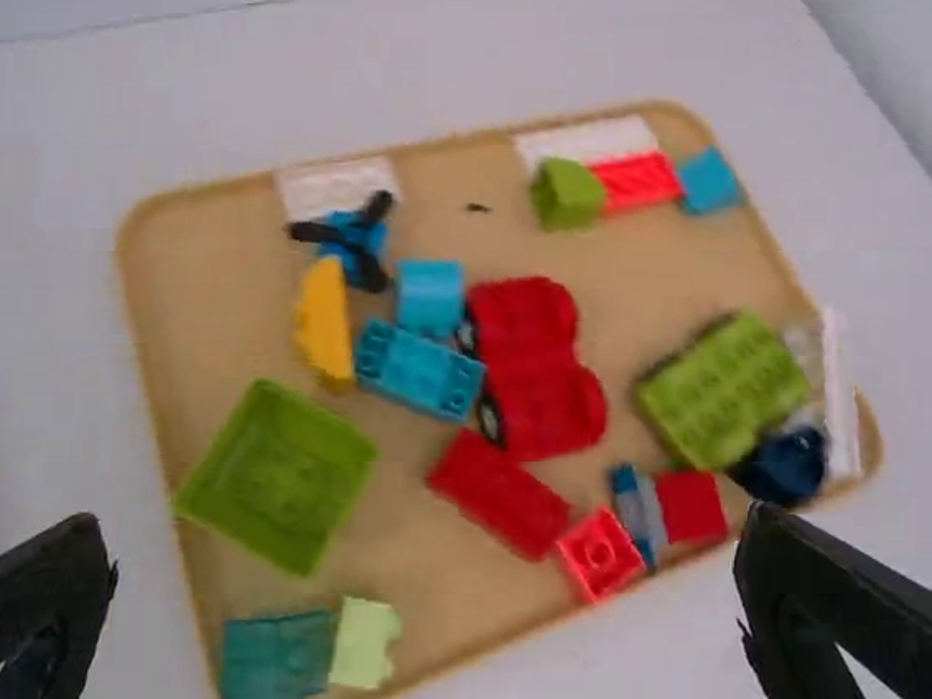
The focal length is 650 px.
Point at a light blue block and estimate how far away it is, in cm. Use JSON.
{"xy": [710, 187], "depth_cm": 39.9}
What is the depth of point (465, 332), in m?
0.335
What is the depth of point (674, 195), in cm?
40.5
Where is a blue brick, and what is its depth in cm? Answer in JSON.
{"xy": [275, 656], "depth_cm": 26.9}
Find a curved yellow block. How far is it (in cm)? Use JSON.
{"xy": [323, 320], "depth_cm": 30.7}
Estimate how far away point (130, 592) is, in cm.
27.8
